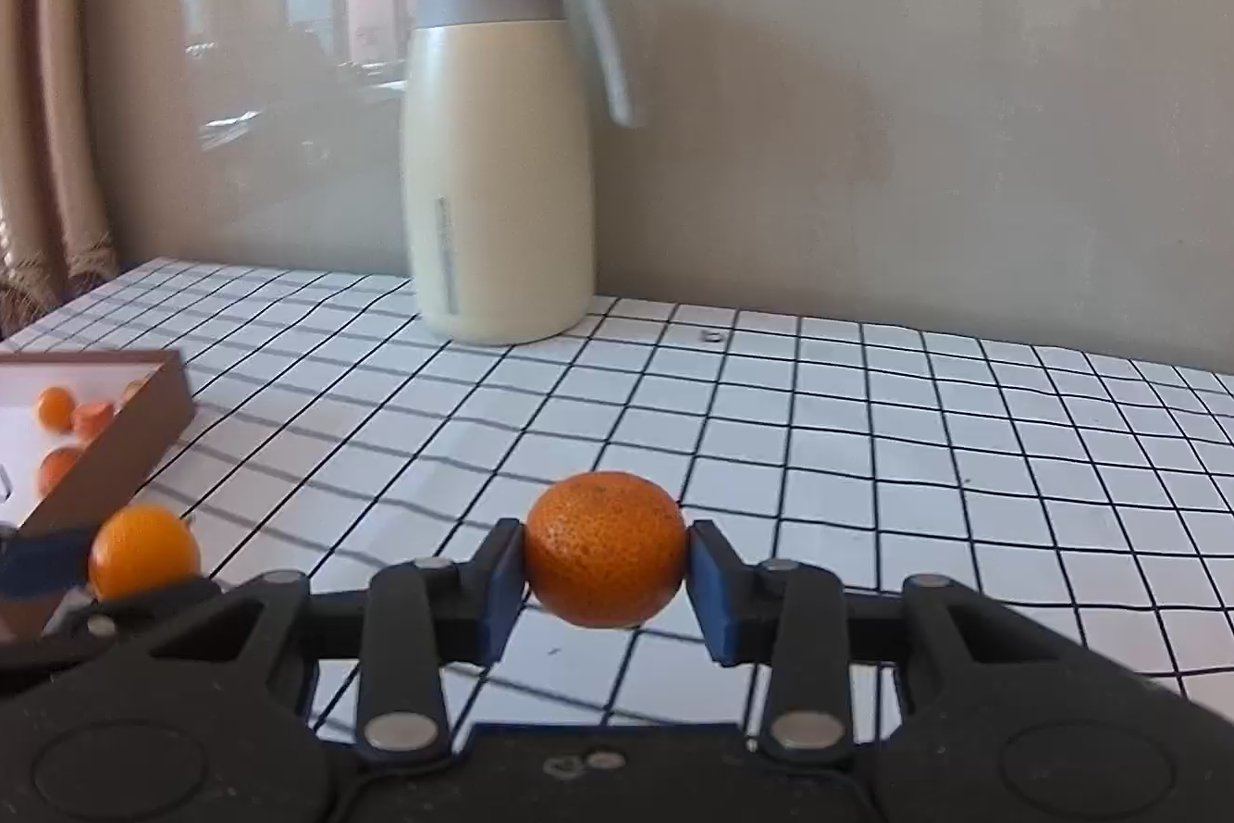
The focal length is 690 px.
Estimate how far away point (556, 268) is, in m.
0.456
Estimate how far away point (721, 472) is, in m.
0.341
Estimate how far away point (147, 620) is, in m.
0.135
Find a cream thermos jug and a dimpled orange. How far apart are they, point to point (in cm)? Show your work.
Cream thermos jug: pixel (497, 158), depth ~ 41.0 cm
Dimpled orange: pixel (605, 538), depth ~ 12.9 cm
Gap in the image plane ~ 17.7 cm
Depth gap = 41.0 - 12.9 = 28.1 cm
Distance = sqrt(gap in the image plane**2 + depth gap**2) = sqrt(17.7**2 + 28.1**2) = 33.2 cm
